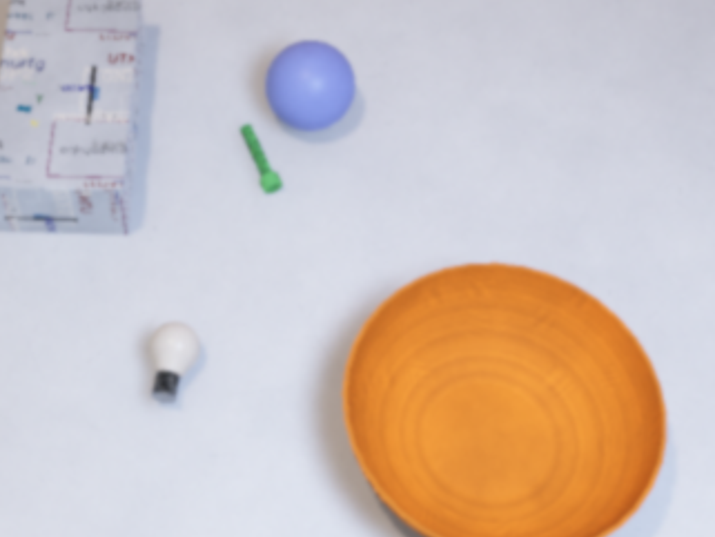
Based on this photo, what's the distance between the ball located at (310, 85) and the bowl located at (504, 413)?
Close to 26.4 cm.
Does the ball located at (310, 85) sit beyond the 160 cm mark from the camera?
Nope.
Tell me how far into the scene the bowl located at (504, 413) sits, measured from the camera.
It's about 85.6 cm away.
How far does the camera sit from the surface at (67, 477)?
About 81.2 cm from the camera.
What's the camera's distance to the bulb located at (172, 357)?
About 82.8 cm.
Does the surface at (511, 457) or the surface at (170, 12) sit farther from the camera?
Looks like the surface at (170, 12).
